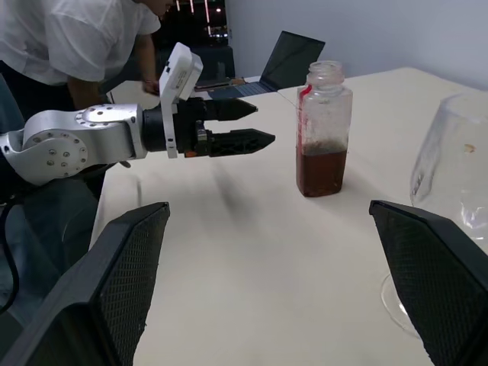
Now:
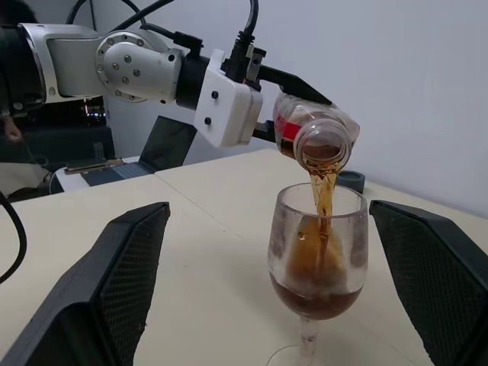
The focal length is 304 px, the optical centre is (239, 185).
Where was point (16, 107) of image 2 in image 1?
moved
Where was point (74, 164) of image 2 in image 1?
[201, 82]
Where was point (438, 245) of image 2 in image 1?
on the gripper
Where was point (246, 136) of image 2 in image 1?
moved
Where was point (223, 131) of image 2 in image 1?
moved
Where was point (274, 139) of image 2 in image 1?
moved
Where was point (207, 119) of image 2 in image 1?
moved
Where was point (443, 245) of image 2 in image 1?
on the gripper
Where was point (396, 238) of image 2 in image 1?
on the gripper
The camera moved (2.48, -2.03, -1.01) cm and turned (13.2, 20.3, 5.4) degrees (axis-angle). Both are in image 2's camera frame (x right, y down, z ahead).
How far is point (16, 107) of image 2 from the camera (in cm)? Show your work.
In image 1: it moved, so can't triangulate
Estimated depth ≈ 22.7 cm
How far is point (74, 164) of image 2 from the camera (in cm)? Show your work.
In image 1: (201, 82)
Lens distortion: small
With the camera's turn undone = (201, 82) rotated by (-13.2, -20.3, -5.4) degrees = (79, 158)
Shift in y = 158 - 164 = -6 px, too small to triangulate
Estimated depth ≈ 104.3 cm
